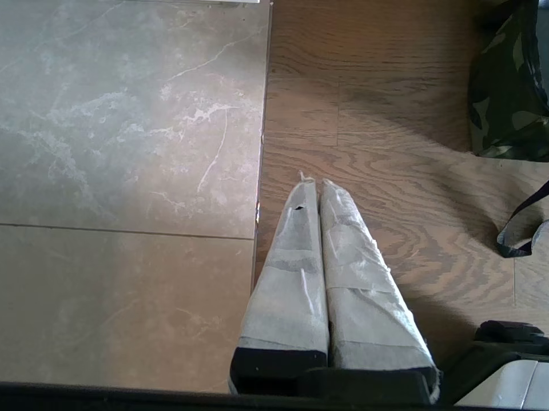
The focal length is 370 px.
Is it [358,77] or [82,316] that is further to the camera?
[358,77]

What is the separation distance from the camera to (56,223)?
63.7 cm

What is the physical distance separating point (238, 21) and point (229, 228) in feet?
1.24

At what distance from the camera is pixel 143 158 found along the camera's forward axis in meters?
0.65

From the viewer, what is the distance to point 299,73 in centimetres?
66.7

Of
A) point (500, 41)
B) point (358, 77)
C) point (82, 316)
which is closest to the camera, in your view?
point (500, 41)

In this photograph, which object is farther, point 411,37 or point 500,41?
point 411,37

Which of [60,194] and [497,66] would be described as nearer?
[497,66]

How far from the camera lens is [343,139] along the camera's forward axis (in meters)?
0.65

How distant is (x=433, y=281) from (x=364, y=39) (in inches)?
17.56

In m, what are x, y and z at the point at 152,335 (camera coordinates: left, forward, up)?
(0.198, 0.606, -0.213)

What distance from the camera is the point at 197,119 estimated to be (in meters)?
0.66

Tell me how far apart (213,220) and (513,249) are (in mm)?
507

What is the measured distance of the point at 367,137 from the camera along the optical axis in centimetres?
64.8

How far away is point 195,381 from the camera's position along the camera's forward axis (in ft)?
1.95

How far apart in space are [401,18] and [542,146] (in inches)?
13.28

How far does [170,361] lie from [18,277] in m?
0.30

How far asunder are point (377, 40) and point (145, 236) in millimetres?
538

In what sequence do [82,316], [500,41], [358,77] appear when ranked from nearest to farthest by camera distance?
[500,41] → [82,316] → [358,77]

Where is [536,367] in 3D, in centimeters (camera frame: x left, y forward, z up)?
(-26.2, 36.0, -16.2)

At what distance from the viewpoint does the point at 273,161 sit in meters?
0.65

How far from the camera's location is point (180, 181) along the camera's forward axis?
0.64 metres

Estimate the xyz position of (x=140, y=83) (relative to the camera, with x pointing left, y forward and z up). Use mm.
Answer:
(237, 667, 217)
